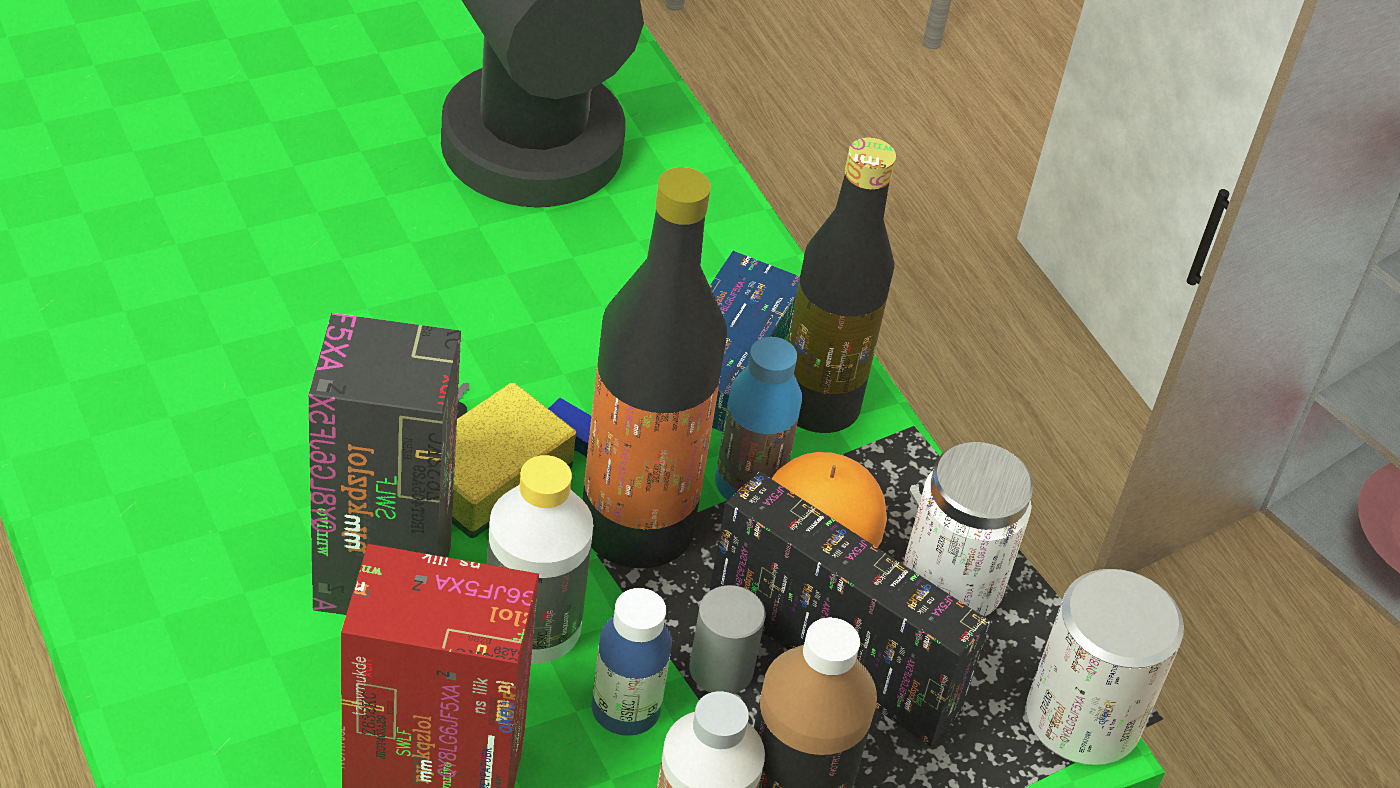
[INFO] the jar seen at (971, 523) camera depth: 4.7 ft
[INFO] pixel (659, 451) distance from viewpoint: 4.7 ft
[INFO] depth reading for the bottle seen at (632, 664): 4.5 ft
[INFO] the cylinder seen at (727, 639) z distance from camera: 4.6 ft
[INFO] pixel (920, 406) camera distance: 9.5 ft
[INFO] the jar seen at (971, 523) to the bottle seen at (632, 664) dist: 0.8 ft
